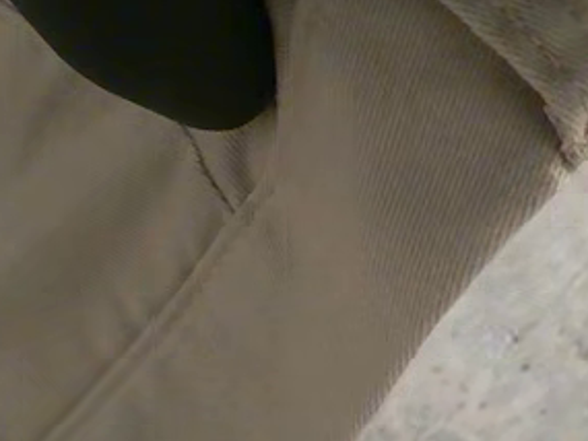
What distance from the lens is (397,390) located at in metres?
0.531

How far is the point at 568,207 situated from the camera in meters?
0.581

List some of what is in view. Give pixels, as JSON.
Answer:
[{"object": "shorts", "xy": [172, 318]}]

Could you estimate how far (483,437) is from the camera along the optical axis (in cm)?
52.4

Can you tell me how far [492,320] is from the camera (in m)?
0.549
